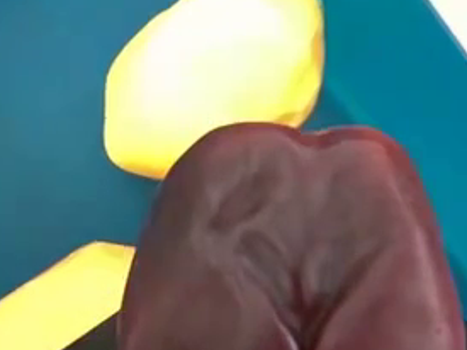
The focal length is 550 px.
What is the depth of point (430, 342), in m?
0.069
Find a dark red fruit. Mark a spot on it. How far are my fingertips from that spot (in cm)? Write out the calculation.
Where the fingertips would meet: at (283, 322), depth ~ 10.9 cm
Dark red fruit: at (287, 301), depth ~ 7.2 cm
Forward = object depth - fingertip depth = 7.2 - 10.9 = -3.7 cm
Right of the fingertips ~ -0.3 cm
Down from the fingertips ~ -0.9 cm
Straight-line distance = sqrt(forward**2 + right**2 + down**2) = sqrt((-3.7)**2 + (-0.3)**2 + (-0.9)**2) = 3.8 cm
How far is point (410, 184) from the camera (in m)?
0.080
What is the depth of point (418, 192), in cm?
8.0
